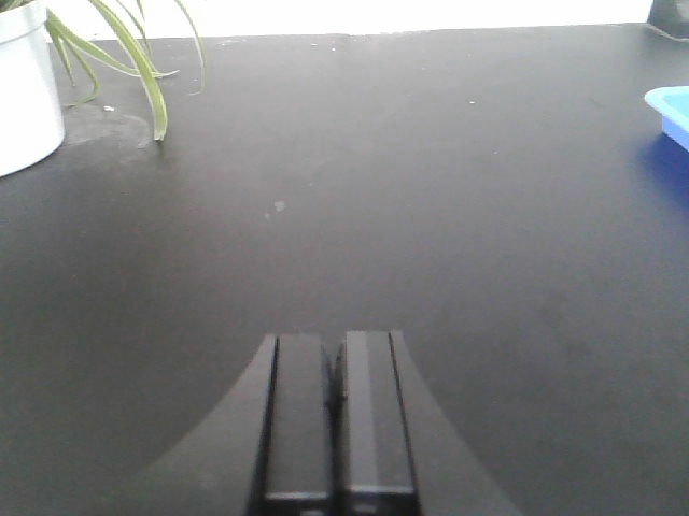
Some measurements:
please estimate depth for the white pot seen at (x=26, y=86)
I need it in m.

Approximately 0.451 m.

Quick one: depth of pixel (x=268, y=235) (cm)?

38.2 cm, roughly.

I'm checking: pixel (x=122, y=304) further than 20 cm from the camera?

Yes.

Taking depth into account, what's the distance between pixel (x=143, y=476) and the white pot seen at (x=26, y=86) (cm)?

approx 47.3 cm

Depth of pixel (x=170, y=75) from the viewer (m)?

Somewhere near 0.663 m.

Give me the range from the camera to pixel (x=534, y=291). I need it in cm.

Close to 32.5 cm.

